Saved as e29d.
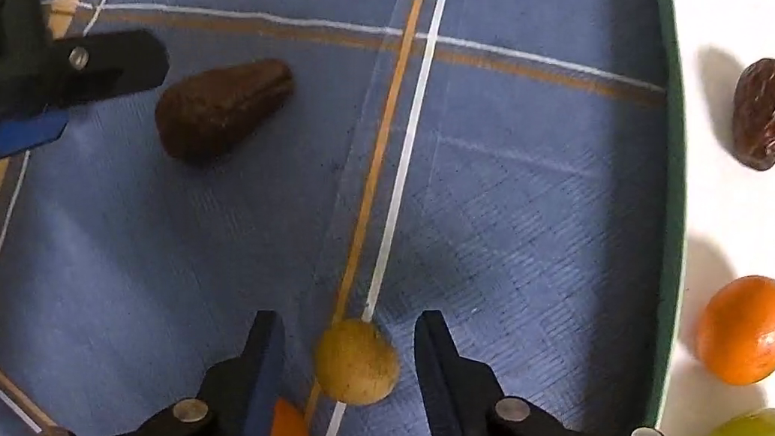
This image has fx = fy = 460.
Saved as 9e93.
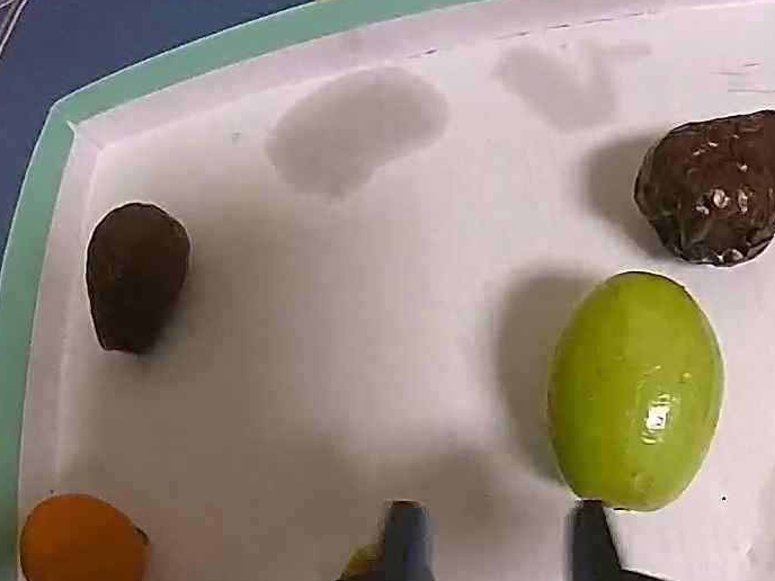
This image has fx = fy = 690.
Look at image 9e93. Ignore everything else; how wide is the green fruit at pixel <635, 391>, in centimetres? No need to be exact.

Measured across, the green fruit at pixel <635, 391> comes to 4 cm.

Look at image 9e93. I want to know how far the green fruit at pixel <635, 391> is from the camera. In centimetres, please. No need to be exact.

The estimated depth of the green fruit at pixel <635, 391> from the camera is 13 cm.

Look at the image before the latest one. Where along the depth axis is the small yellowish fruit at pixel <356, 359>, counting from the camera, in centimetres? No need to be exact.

The estimated depth of the small yellowish fruit at pixel <356, 359> from the camera is 13 cm.

